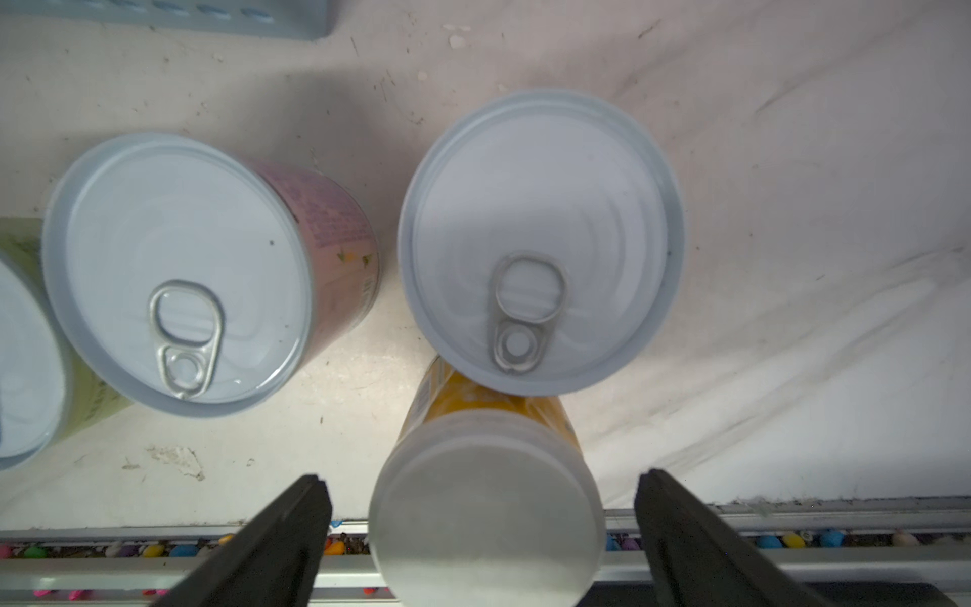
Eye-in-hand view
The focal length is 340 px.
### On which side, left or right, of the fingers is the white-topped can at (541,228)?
right

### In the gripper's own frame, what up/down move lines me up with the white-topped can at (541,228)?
Up by 6.2 cm.

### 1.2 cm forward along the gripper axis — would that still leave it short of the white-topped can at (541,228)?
Yes.

